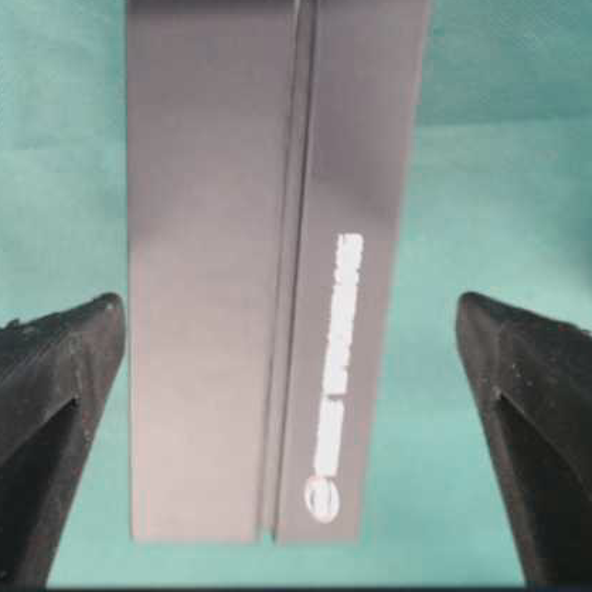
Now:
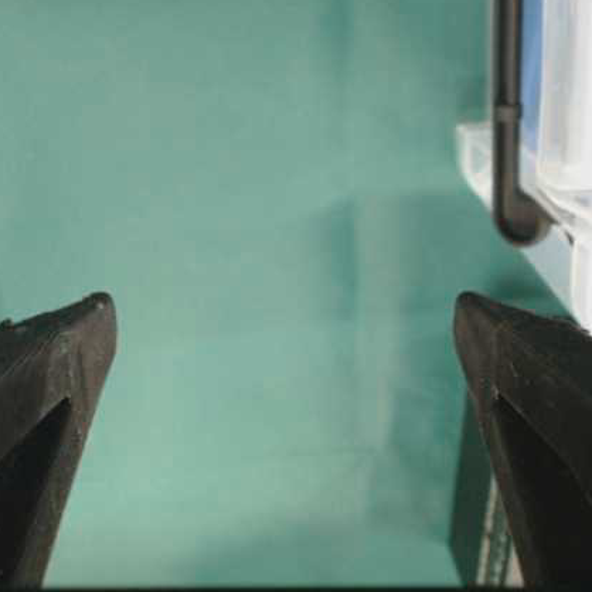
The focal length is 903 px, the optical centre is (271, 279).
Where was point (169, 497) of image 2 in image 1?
out of view
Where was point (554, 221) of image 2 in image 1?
out of view
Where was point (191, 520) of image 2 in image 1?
out of view
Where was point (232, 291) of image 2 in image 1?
out of view
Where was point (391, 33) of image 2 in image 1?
out of view
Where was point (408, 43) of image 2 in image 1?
out of view
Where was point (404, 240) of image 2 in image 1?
out of view
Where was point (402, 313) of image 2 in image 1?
out of view
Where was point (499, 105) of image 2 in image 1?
out of view
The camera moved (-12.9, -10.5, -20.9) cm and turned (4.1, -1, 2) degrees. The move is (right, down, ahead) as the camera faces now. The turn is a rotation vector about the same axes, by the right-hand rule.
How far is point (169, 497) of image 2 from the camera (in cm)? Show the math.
Same point in image 1: out of view, so can't triangulate
Depth ≈ 47.1 cm
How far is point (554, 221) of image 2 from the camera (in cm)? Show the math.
Same point in image 1: out of view, so can't triangulate
Depth ≈ 30.0 cm
